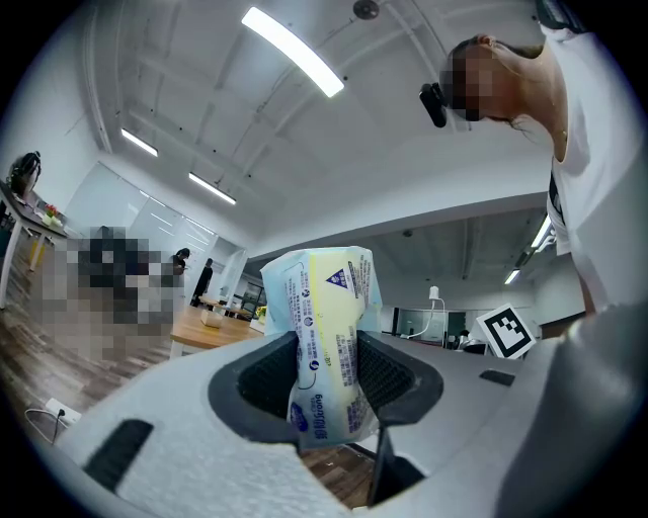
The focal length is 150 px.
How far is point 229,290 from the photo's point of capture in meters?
3.995

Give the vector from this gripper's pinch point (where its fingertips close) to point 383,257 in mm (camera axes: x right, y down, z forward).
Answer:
(2201, -72, 5434)

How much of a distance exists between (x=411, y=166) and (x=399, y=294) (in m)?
6.152

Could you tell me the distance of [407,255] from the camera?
496.4 centimetres

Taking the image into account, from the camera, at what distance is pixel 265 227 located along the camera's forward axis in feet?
14.665

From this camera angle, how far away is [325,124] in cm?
211.9

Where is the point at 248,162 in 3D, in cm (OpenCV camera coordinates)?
(-176.3, -223.5, 303.2)

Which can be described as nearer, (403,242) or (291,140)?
(291,140)

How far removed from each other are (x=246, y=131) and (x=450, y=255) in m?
6.444

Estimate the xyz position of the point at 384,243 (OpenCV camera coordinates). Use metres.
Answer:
(1.917, -0.470, 4.716)

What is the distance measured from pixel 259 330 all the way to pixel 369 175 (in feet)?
8.443

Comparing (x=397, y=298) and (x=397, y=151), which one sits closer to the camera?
(x=397, y=151)

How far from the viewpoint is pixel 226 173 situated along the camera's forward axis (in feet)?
10.403

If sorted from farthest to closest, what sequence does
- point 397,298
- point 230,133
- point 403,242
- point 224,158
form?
1. point 397,298
2. point 403,242
3. point 224,158
4. point 230,133

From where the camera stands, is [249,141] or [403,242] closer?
[249,141]

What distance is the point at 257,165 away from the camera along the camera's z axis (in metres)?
3.145

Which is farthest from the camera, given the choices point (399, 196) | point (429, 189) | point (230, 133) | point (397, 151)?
point (230, 133)

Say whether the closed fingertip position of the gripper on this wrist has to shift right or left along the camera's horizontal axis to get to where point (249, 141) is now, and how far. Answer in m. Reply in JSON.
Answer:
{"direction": "left", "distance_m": 1.560}

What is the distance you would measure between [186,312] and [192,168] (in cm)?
425.7

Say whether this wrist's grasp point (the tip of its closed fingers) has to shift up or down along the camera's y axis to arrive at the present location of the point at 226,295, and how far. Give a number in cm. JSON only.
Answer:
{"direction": "down", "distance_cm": 106.8}

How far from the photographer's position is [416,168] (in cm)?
165.6

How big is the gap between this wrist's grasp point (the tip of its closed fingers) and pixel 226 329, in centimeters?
127.2

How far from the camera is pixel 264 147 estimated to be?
2.656m

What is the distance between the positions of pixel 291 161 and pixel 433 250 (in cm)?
477.3

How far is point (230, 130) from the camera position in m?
2.301

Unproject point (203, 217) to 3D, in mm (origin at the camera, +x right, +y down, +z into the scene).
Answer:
(-3347, -1135, 3527)

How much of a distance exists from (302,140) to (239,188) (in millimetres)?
2215
